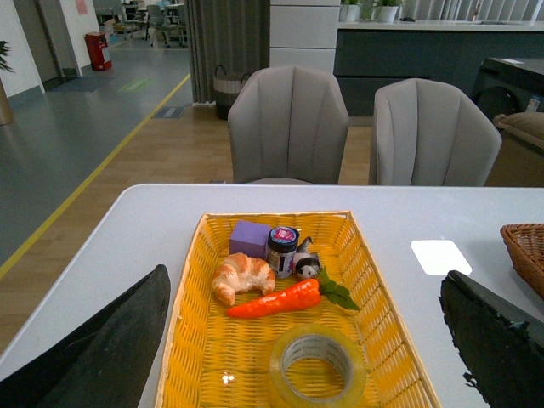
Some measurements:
Prompt: In the direction the fingers point, how far is the yellow tray at pixel (391, 340) ahead of the jaws?
Response: ~0.20 metres

Prompt: Tell me whether the yellow tray at pixel (391, 340) is left or right of the end effector.
Response: Right

